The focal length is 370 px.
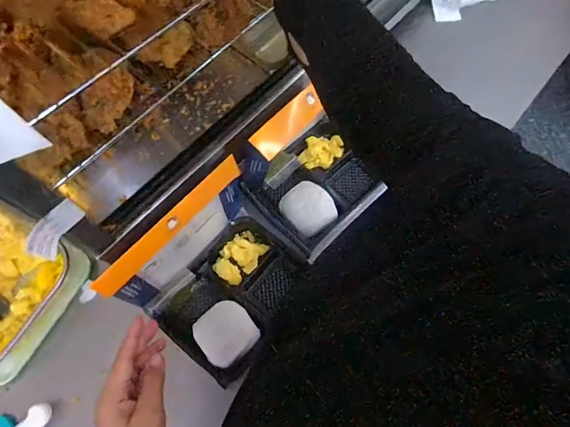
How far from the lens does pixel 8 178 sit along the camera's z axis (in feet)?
1.013

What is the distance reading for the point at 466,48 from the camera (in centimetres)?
87.0

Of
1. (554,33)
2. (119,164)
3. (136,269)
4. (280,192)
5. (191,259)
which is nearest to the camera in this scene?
(136,269)

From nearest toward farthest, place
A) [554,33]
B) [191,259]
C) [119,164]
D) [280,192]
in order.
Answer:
[119,164]
[191,259]
[280,192]
[554,33]

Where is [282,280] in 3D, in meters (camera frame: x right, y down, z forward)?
(-0.005, 0.105, 0.569)

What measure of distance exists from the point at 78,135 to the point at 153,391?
29.1 centimetres

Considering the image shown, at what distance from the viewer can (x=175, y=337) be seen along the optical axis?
0.536 m

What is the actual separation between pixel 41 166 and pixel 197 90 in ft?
0.808

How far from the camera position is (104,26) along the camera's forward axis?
13.37 inches

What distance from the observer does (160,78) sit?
546mm

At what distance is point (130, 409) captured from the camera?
322mm

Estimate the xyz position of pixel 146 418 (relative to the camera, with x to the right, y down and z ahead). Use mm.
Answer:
(-123, 182, 326)

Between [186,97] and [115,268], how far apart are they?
27.1cm

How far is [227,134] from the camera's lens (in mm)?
548

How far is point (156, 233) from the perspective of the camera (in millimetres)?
446

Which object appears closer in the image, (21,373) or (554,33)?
(21,373)

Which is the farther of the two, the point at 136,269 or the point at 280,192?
the point at 280,192

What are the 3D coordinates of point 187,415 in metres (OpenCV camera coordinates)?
(-0.157, 0.325, 0.592)

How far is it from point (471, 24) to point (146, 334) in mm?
934

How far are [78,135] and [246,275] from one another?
31.0cm

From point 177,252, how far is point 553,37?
0.879m

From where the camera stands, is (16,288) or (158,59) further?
(16,288)

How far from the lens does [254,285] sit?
0.585 m
